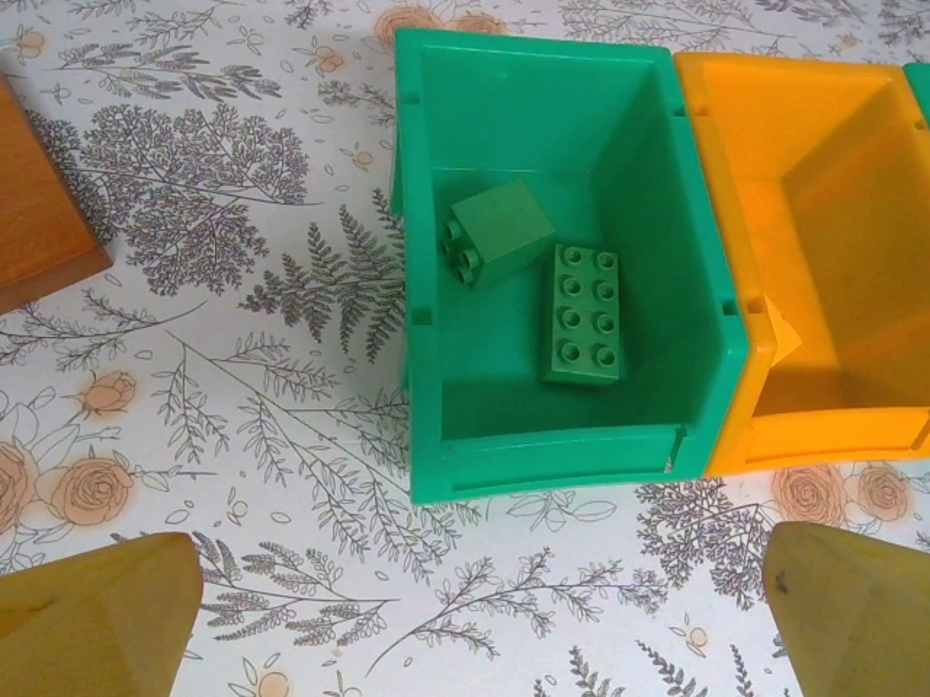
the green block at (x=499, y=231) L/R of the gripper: Right.
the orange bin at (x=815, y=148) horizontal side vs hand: Right.
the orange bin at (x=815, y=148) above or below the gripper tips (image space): Above.
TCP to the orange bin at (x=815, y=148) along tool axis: 24.9 centimetres.
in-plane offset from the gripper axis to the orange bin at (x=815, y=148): 18.3 centimetres right; 3.7 centimetres up.
